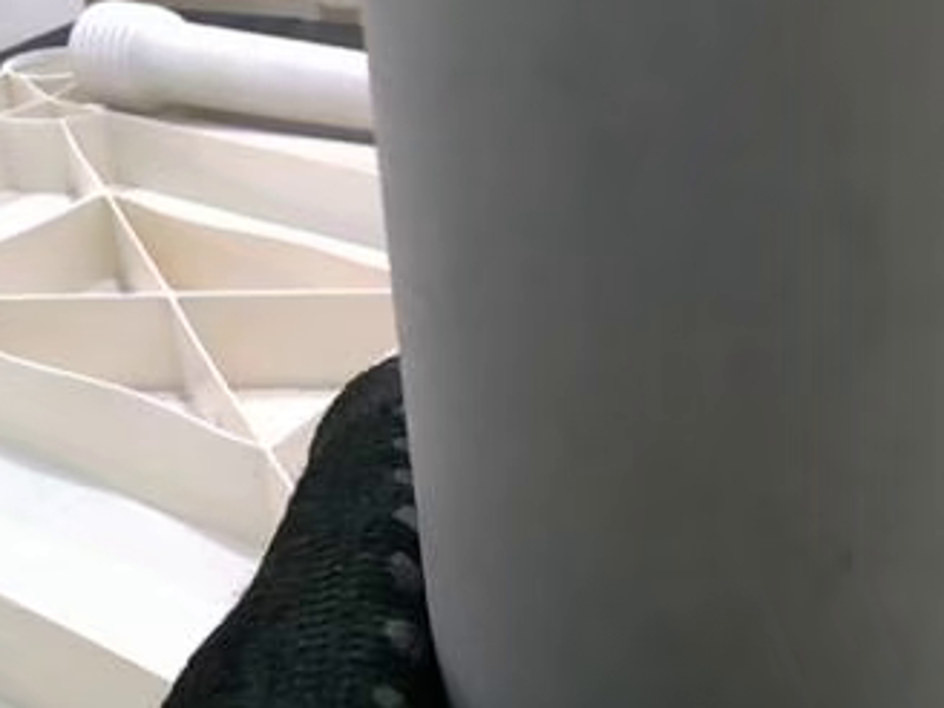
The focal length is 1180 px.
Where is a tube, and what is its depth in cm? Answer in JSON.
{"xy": [145, 59], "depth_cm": 51.7}
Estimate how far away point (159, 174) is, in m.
0.502
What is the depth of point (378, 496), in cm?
6.9
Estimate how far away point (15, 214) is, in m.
0.488
